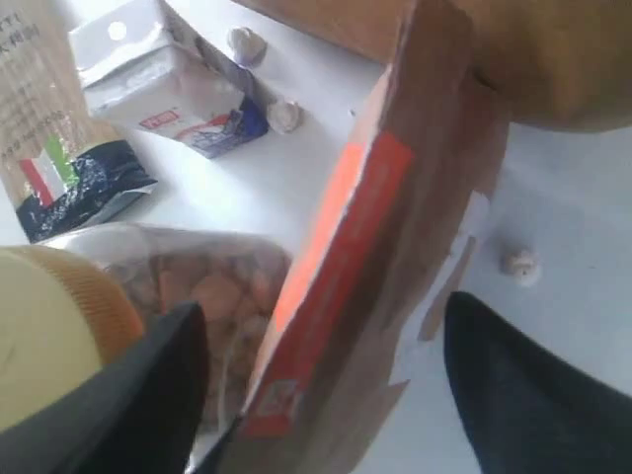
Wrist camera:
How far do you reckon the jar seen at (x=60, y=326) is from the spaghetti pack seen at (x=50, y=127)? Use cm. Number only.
21.4
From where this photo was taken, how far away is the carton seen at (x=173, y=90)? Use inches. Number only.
7.5
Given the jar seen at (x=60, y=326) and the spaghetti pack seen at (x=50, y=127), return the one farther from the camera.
spaghetti pack
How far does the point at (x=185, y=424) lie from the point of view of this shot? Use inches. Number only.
4.3
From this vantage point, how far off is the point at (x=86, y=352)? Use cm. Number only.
12.0
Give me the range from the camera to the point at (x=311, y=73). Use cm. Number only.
28.9
